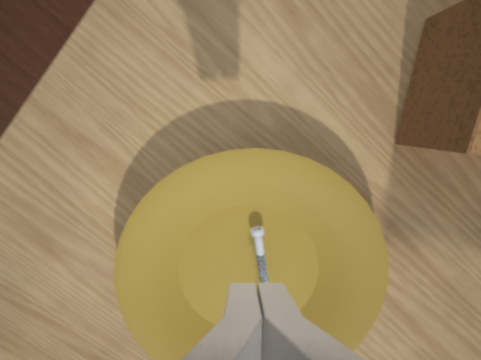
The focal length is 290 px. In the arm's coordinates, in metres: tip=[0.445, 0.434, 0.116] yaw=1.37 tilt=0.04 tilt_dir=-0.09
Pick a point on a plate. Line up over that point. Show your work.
Plate: at (218, 248)
Where the gripper would land: (242, 234)
Gap right in the picture ~ -0.013 m
Gap up in the picture ~ -0.010 m
Picture right, in the arm's axes = (cos(yaw), sin(yaw)) = (cos(1.37), sin(1.37)) = (0.199, 0.980)
Picture up, in the arm's axes = (-sin(yaw), cos(yaw)) = (-0.980, 0.199)
Move = gap right * picture right + gap up * picture up = -0.013 * (0.199, 0.980) + (-0.010) * (-0.980, 0.199) = (0.007, -0.015) m
Target = tip + move = (0.445, 0.434) + (0.007, -0.015) = (0.452, 0.419) m
Length of the move = sqrt(0.007**2 + (-0.015)**2) = 0.017 m
Lined up to begin with (within 0.02 m)? 0.017 < 0.02, so yes
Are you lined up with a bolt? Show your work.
Bolt: at (260, 253)
Where the gripper would land: (242, 234)
Gap right in the picture ~ 0.010 m
Gap up in the picture ~ -0.009 m
Picture right, in the arm's axes = (cos(yaw), sin(yaw)) = (cos(1.37), sin(1.37)) = (0.199, 0.980)
Picture up, in the arm's axes = (-sin(yaw), cos(yaw)) = (-0.980, 0.199)
Move = gap right * picture right + gap up * picture up = 0.010 * (0.199, 0.980) + (-0.009) * (-0.980, 0.199) = (0.011, 0.008) m
Target = tip + move = (0.445, 0.434) + (0.011, 0.008) = (0.456, 0.442) m
Length of the move = sqrt(0.011**2 + 0.008**2) = 0.014 m
Lined up (within 0.02 m)? 0.014 < 0.02, so yes
